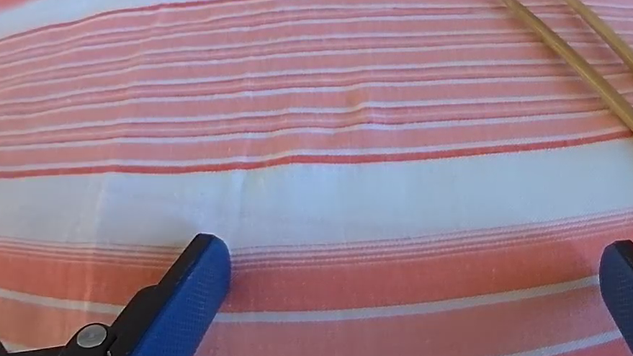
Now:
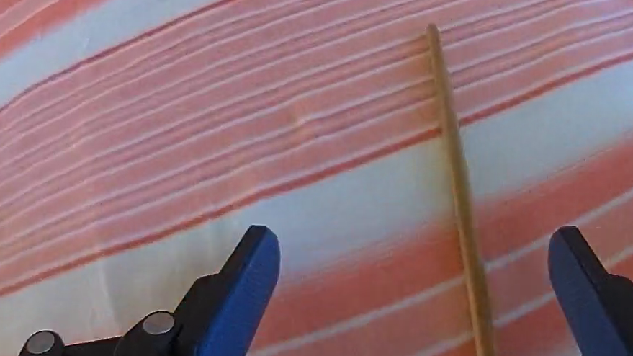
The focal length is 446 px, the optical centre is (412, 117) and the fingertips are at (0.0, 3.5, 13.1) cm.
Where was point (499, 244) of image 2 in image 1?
[532, 274]
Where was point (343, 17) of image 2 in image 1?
[426, 32]
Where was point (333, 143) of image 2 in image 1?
[385, 133]
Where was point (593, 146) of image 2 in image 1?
out of view
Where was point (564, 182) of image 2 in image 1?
[611, 229]
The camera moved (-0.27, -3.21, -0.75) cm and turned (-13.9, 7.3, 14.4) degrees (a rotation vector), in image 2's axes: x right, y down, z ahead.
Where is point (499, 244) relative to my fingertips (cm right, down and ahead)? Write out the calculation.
Same point in image 1: (532, 274)
Lens distortion: large, but it has little effect on this depth
With the camera's turn undone = (532, 274) rotated by (13.9, -7.3, -14.4) degrees = (489, 133)
Disparity in y = 133 − 244 = -111 px
Pixels from centre = 133 − 117 = 16 px
Depth = (focal length × move down − pixels from centre × move ahead) / disparity = (446 × (-3.21) − 16 × (-0.75)) / (-111) = (-1431.66 − (-12)) / (-111) = -1419.66 / (-111) = 12.8 cm
Right of the camera ≈ 2.6 cm
Down from the camera ≈ 3.8 cm
Offset = (right, down, depth) − fingertips = (2.6, 3.8, 12.8) − (0.0, 3.5, 13.1) = (2.6, 0.3, -0.3) cm
Between the fingers? maybe
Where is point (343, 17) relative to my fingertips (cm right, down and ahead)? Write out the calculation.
Same point in image 1: (426, 32)
Lens distortion: small
With the camera's turn undone = (426, 32) rotated by (13.9, -7.3, -14.4) degrees = (330, -82)
Disparity in y = -82 − 17 = -99 px
Pixels from centre = -82 − 117 = -199 px
Depth = (focal length × move down − pixels from centre × move ahead) / disparity = (446 × (-3.21) − (-199) × (-0.75)) / (-99) = (-1431.66 − 149.25) / (-99) = -1580.91 / (-99) = 16.0 cm
Right of the camera = (x − centre x) × depth / focal length = (343 − 412) × 16.0 / 446 = -2.5 cm
Down from the camera = (y − centre y) × depth / focal length = (17 − 117) × 16.0 / 446 = -3.6 cm
Offset = (right, down, depth) − fingertips = (-2.5, -3.6, 16.0) − (0.0, 3.5, 13.1) = (-2.5, -7.1, 2.9) cm
Between the fingers? no
